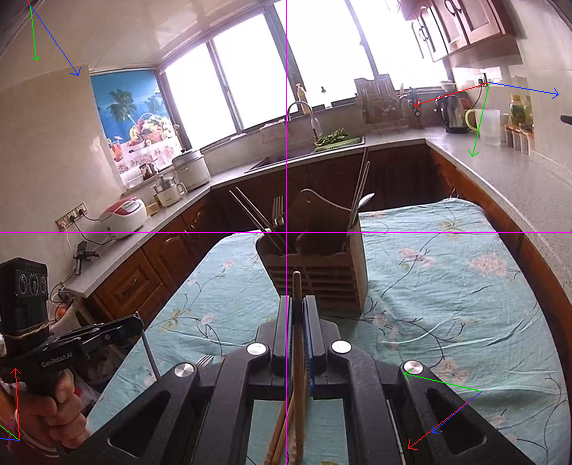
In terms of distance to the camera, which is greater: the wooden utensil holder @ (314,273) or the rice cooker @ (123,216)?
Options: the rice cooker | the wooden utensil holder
the rice cooker
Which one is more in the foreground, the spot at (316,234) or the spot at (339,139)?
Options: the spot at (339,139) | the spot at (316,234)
the spot at (316,234)
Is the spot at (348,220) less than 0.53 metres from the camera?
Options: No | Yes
Yes
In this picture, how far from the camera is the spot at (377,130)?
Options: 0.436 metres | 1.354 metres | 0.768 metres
1.354 metres
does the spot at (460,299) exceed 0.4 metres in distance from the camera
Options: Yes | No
No
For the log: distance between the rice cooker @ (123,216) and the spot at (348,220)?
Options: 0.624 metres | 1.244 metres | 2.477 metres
1.244 metres
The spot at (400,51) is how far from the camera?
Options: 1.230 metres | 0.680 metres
1.230 metres
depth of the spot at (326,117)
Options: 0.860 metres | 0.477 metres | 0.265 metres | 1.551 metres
1.551 metres
